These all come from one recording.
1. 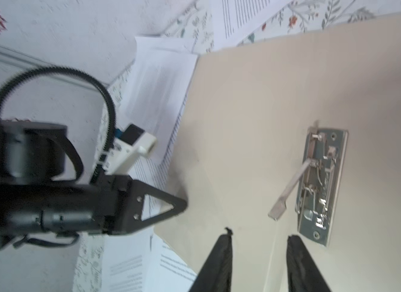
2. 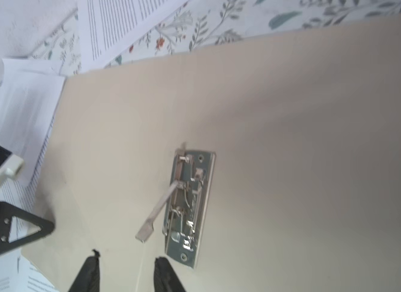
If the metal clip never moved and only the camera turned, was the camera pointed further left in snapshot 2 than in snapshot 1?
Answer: no
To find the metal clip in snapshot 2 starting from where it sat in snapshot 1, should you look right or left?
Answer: left
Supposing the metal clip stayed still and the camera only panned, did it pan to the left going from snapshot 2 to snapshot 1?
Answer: yes
